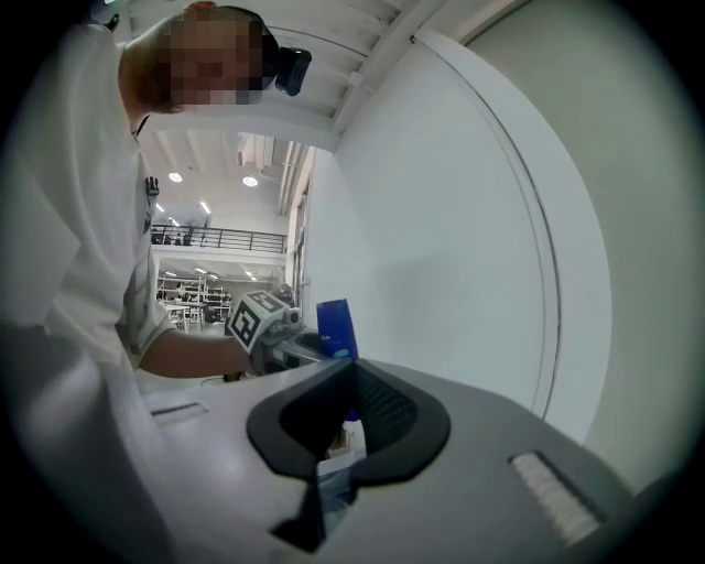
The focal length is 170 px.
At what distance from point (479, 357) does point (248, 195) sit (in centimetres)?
698.2

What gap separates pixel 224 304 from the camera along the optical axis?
5831 mm

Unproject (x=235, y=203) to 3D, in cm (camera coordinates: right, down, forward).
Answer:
(-417.9, -264.2, 488.5)

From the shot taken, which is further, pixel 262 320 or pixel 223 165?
pixel 223 165

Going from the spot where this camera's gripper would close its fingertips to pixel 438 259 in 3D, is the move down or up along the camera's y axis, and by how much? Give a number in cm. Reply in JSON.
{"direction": "up", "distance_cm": 10.6}

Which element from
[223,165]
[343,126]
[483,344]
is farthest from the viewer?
[223,165]

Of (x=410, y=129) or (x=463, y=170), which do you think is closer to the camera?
(x=463, y=170)

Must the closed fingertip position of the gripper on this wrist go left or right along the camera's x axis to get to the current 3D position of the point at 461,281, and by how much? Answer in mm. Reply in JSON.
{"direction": "right", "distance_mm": 278}

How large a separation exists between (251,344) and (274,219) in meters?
6.369

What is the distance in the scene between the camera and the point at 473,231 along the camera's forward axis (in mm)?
357

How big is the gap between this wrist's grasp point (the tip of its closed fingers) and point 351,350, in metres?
0.114

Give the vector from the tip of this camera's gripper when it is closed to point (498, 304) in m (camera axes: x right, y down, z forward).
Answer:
(0.319, 0.004, 0.186)

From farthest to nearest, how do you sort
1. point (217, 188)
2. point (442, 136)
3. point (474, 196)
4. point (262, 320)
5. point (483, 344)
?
1. point (217, 188)
2. point (442, 136)
3. point (474, 196)
4. point (483, 344)
5. point (262, 320)

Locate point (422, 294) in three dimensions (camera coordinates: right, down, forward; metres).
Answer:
(0.209, 0.051, 0.486)

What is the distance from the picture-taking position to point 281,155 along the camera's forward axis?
13.543ft

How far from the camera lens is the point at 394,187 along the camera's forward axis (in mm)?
634

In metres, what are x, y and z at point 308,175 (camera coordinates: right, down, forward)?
(-1.272, -2.915, 4.242)

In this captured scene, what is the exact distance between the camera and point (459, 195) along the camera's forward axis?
38.7cm

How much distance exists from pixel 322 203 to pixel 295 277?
3659 millimetres

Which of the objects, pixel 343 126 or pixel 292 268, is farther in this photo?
pixel 292 268

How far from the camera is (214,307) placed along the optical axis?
5.634 meters

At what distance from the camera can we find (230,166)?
13.176 feet

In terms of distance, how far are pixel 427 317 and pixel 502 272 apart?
0.236 m

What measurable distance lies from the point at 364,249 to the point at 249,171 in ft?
19.764

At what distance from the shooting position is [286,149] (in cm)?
391.7

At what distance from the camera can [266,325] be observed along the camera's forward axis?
0.220 meters

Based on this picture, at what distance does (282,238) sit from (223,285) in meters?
3.348
